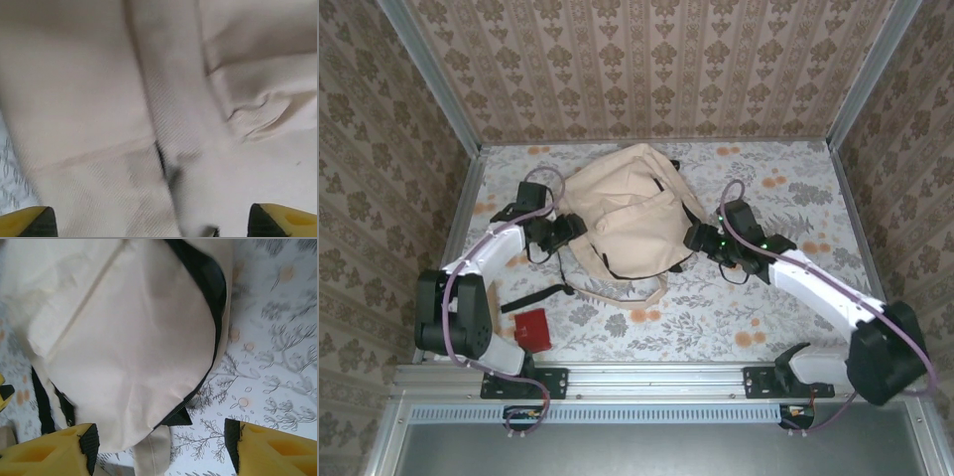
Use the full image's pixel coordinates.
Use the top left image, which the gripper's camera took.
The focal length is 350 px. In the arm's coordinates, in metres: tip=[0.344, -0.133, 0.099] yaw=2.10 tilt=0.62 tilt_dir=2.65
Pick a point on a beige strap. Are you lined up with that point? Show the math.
Beige strap: pixel (126, 235)
Going straight down, the gripper lands at: (83, 163)
Offset right in the image ≈ 0.017 m
Offset up in the image ≈ -0.034 m
Image right, in the arm's axes = (cos(yaw), sin(yaw)) = (cos(2.10), sin(2.10)) = (-0.505, 0.863)
Image up, in the arm's axes = (-sin(yaw), cos(yaw)) = (-0.863, -0.505)
Move = offset right · image right + offset up · image up = 0.017 · (-0.505, 0.863) + (-0.034) · (-0.863, -0.505) = (0.021, 0.032) m
New position = tip + move = (0.344, -0.133) + (0.021, 0.032) = (0.365, -0.101) m
Length of the move = √(0.021² + 0.032²) = 0.038 m
Lined up (within 0.02 m)? 0.038 ≥ 0.02, so no
